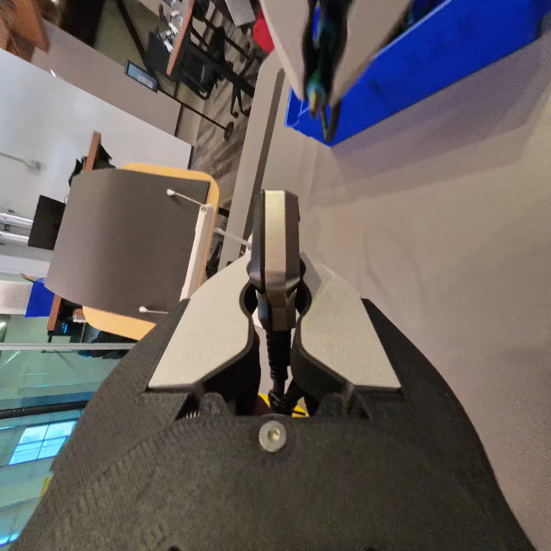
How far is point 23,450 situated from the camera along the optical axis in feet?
14.370

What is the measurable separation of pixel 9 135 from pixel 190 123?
108.63 inches

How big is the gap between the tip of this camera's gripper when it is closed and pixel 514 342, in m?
0.231

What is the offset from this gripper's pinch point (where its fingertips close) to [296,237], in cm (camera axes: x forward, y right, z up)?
(-5.8, 0.8, 0.4)

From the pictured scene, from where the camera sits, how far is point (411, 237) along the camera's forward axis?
292 mm

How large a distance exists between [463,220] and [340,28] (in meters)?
0.232

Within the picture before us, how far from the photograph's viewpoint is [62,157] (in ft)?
11.564

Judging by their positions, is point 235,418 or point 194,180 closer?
point 235,418

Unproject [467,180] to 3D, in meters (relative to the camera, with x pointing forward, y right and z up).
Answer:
(0.255, 0.212, 0.104)

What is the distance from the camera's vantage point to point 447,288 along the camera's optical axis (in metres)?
0.252

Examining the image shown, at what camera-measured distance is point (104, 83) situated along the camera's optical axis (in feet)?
16.089

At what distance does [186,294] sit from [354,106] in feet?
1.297

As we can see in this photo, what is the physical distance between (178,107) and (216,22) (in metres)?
1.855

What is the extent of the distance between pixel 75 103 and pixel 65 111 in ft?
0.655

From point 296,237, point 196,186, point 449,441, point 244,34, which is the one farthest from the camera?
point 244,34

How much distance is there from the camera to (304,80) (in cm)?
12.7

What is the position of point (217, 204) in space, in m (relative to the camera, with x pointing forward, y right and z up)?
(0.442, -0.110, 0.136)

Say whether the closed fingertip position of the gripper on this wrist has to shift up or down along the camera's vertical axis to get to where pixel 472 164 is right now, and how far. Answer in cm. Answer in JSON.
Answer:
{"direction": "up", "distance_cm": 11.2}

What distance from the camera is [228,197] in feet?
8.880

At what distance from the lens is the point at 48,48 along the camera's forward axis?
15.894 feet

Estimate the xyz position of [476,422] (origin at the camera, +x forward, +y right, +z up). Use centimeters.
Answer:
(21.5, 18.7, -13.6)

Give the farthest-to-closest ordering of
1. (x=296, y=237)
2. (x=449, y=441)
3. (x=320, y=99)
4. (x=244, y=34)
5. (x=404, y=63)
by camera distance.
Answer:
(x=244, y=34) → (x=404, y=63) → (x=320, y=99) → (x=296, y=237) → (x=449, y=441)

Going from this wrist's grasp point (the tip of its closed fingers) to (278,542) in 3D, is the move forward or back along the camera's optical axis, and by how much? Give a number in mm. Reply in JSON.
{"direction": "back", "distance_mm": 106}

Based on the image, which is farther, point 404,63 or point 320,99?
point 404,63

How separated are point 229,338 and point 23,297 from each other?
1845mm

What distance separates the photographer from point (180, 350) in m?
0.072

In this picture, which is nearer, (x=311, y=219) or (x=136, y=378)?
(x=136, y=378)
